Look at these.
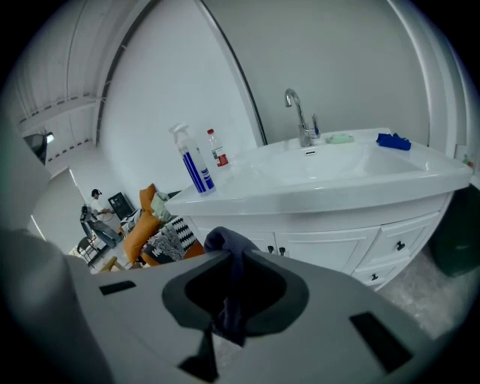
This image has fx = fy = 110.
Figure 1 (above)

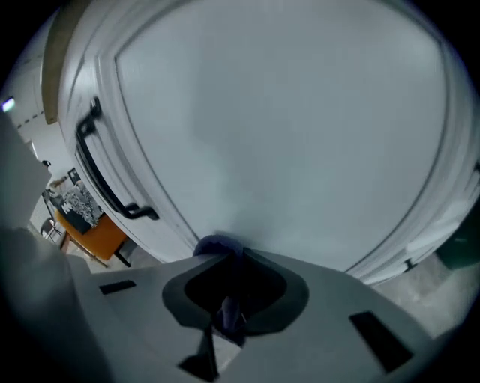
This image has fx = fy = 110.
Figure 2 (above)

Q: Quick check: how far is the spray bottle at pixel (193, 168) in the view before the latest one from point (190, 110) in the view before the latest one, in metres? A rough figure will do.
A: Approximately 0.62 m
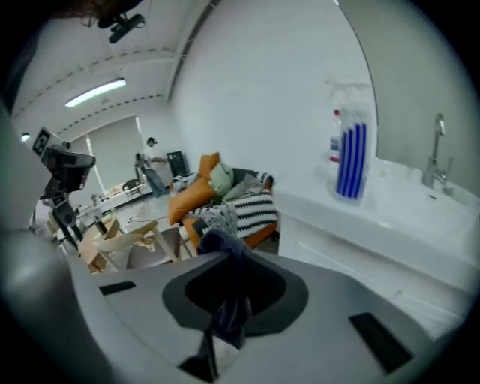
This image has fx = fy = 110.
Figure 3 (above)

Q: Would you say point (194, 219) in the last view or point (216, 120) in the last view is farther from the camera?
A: Point (216, 120) in the last view
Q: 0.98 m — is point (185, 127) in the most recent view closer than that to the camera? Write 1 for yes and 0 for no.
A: 0
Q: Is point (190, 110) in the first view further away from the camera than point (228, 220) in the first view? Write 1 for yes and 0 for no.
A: 1
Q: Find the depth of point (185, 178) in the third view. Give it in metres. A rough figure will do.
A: Approximately 1.38 m
